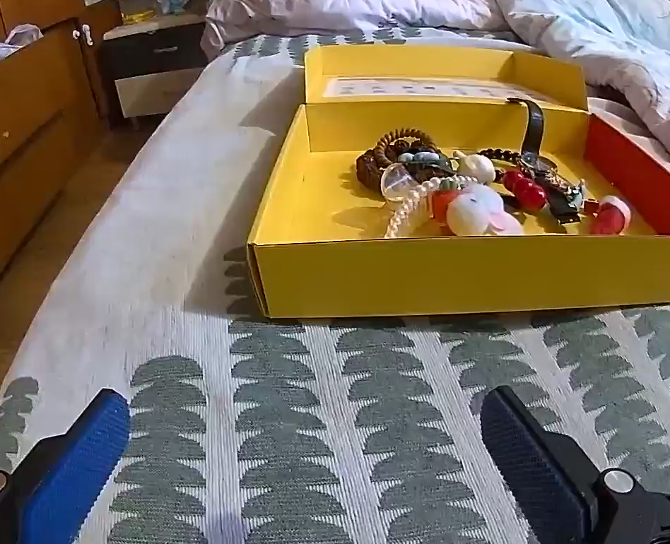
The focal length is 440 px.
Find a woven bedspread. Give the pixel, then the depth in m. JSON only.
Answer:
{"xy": [328, 514], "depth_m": 0.176}

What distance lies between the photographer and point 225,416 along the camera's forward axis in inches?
8.44

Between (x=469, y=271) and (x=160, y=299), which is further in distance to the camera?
(x=160, y=299)

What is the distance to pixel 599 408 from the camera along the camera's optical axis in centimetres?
20.9

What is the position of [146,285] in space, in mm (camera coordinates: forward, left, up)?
(291, 134, -10)

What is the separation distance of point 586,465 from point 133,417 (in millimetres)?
215

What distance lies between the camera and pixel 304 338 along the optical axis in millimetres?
257

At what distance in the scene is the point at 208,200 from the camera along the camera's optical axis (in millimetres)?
365

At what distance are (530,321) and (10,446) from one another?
337mm

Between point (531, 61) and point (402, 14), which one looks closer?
point (531, 61)

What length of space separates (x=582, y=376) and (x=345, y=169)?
28.1cm

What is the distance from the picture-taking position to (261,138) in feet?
1.47

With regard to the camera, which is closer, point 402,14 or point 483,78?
point 483,78

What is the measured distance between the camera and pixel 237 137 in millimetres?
458

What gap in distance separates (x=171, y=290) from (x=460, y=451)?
0.21m

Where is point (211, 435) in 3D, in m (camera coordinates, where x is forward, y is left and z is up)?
(0.205, 0.061, -0.084)

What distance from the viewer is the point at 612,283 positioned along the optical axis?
23.5cm

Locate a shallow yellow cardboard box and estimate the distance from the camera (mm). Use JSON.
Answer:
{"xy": [491, 270], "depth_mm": 234}

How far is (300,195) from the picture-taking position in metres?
0.38
